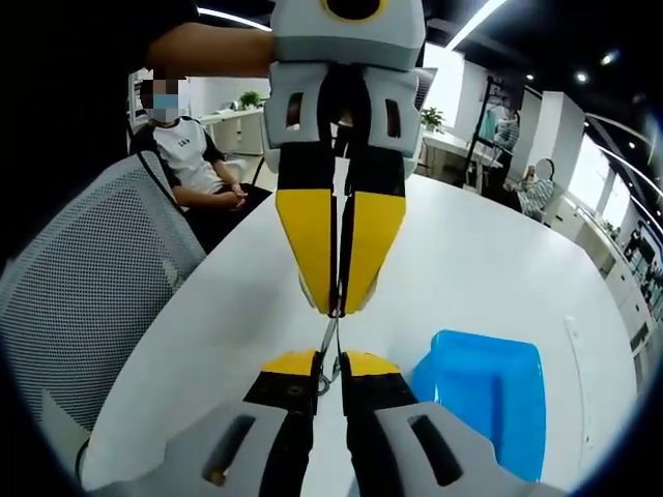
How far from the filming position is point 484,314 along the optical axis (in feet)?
0.708

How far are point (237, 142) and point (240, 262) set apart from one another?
3.501 m

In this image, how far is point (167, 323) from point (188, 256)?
0.093 m

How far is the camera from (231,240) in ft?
0.897

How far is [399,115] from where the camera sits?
86 mm

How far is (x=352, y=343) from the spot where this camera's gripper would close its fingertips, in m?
0.063

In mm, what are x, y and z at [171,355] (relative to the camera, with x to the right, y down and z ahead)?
(-147, 94, 143)

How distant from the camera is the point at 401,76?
0.088 metres

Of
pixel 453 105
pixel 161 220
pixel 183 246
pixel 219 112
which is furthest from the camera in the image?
pixel 453 105

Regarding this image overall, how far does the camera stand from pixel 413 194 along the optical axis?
459 millimetres

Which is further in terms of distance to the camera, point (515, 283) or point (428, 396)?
point (515, 283)

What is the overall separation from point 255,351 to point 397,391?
13.9 centimetres

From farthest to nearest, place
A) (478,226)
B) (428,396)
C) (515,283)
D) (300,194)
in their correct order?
(478,226), (515,283), (428,396), (300,194)

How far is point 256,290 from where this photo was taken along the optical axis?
0.714ft

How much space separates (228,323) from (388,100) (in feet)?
0.696

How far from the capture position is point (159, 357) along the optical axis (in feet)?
0.447

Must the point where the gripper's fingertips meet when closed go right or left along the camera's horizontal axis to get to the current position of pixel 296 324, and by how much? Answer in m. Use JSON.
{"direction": "left", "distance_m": 0.037}

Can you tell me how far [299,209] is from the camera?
0.252ft

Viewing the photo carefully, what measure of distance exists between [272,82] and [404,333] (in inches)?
8.79

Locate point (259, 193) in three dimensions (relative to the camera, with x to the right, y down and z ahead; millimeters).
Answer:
(-301, -245, 840)

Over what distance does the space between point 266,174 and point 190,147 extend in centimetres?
178.0

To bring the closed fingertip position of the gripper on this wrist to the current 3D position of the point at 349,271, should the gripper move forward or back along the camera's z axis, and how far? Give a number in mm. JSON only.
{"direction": "back", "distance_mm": 47}

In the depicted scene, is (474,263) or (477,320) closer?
(477,320)

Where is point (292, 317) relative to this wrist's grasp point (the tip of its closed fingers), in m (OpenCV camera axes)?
(-0.042, -0.001, 0.073)

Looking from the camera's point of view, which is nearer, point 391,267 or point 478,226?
point 391,267

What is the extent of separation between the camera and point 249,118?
102.42 inches

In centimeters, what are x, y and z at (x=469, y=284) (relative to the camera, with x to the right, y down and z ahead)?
(18.6, 4.3, 25.5)
